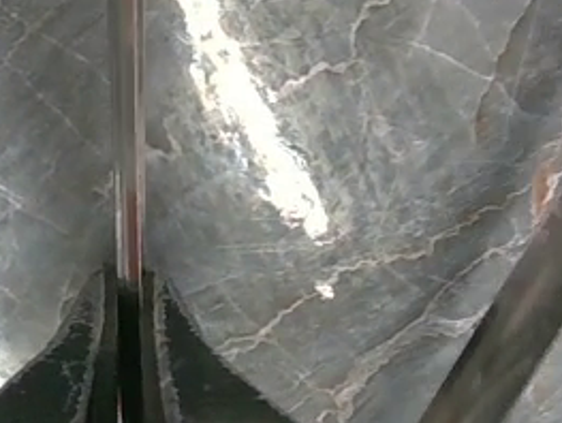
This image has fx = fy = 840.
Compute the depth of the spot at pixel (13, 283) in camera coordinates. Use metres. Number only. 0.146
How far into the scene is the spot at pixel (392, 118), counting from the camera, in metres? Number only. 0.152
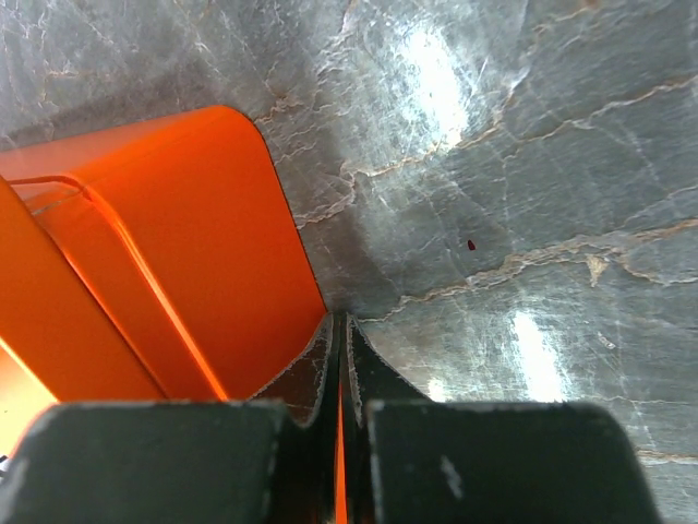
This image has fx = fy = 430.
Compute the depth of the spot at pixel (178, 194) in camera coordinates. Use metres. Number only. 0.104
How far into the scene is the spot at pixel (441, 394), counting from the camera, in metres? Number only. 0.150
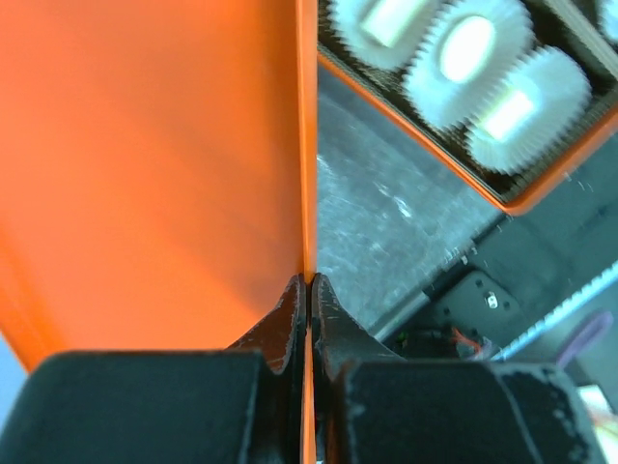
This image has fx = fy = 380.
Compute the depth of the spot at pixel (104, 124) in camera coordinates. Use metres. Number only. 0.149
How far into the scene is the spot at pixel (118, 302), counting from the camera, in metres? Number only. 0.197
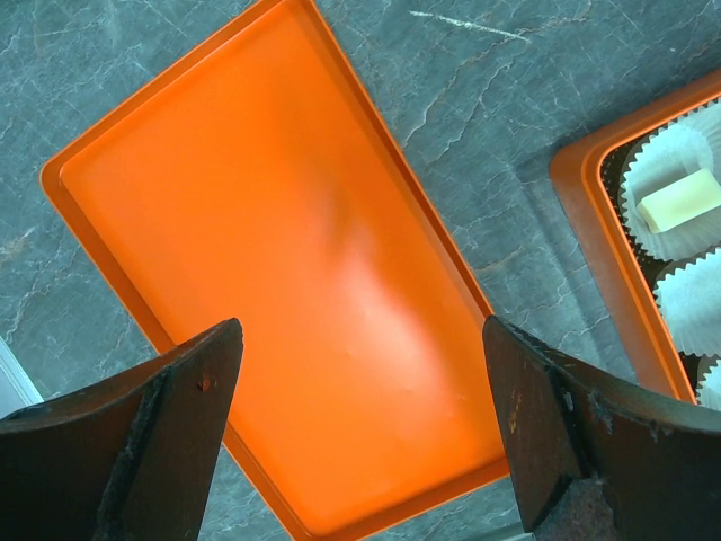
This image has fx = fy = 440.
Compute the depth of the spot at pixel (179, 216) in camera coordinates. Use metres. Number only. 0.281
How far into the scene is the spot at pixel (408, 346), counting from the camera, in metres? Number only. 0.287
